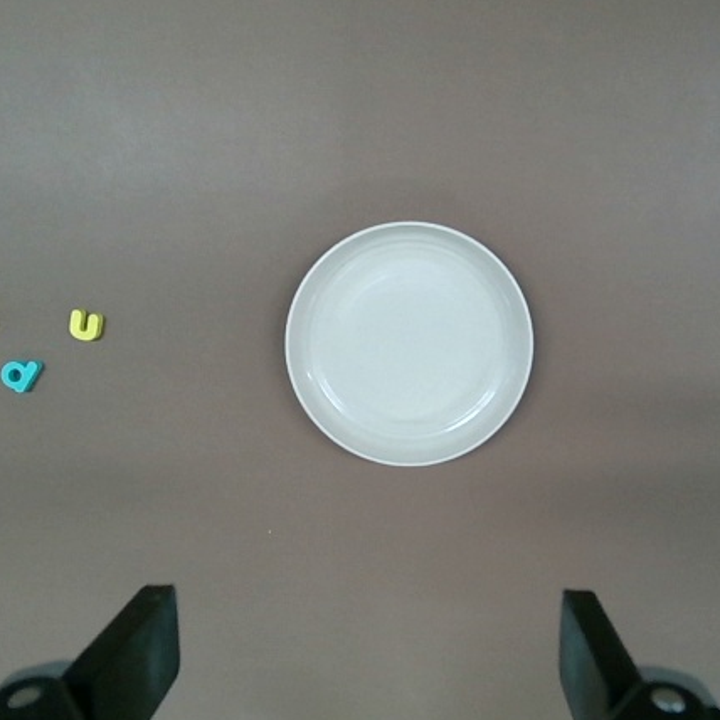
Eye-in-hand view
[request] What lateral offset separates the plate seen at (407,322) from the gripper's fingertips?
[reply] Right 0.6 centimeters
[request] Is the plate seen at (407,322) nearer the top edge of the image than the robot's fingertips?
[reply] Yes
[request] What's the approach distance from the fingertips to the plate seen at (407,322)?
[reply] Around 38.2 centimeters
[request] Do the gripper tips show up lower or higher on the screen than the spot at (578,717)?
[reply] Higher
